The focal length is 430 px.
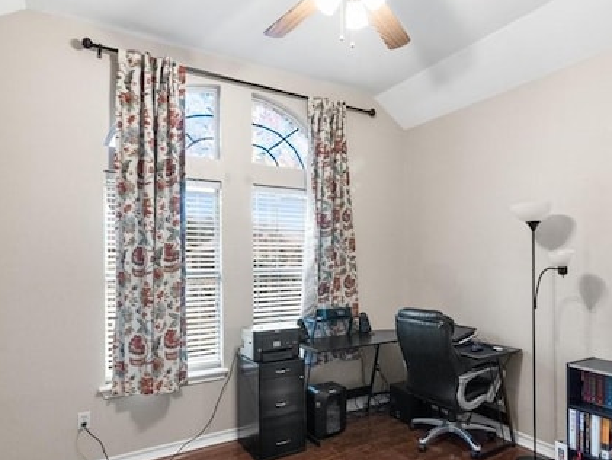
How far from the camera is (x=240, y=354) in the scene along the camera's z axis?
3419 millimetres

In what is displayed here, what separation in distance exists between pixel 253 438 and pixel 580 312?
252 centimetres

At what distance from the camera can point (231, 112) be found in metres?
3.61

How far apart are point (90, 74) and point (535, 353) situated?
3811 millimetres

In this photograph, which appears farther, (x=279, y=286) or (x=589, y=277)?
(x=279, y=286)

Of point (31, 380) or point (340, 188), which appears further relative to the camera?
point (340, 188)

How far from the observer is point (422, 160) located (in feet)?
14.1

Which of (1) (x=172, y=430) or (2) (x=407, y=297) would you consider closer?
(1) (x=172, y=430)

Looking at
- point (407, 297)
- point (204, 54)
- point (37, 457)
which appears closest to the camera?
point (37, 457)

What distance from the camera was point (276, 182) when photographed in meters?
3.79

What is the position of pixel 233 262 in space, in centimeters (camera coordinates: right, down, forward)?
(-58, 27, 353)

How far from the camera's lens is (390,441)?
329 centimetres

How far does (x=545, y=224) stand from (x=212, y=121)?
276cm

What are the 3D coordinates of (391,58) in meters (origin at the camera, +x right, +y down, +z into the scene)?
(0.73, -1.42, 3.62)

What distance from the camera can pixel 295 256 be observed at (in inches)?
155

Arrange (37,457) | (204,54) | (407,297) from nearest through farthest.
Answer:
(37,457) < (204,54) < (407,297)

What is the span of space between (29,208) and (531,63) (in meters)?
3.63

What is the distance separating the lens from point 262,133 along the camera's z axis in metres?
3.87

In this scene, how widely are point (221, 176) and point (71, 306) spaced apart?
141 cm

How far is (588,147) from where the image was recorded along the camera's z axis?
287 cm

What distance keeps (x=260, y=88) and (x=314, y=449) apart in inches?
116

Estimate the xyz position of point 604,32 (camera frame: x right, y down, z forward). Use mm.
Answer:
(1934, -1271, 2714)

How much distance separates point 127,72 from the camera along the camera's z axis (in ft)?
10.1
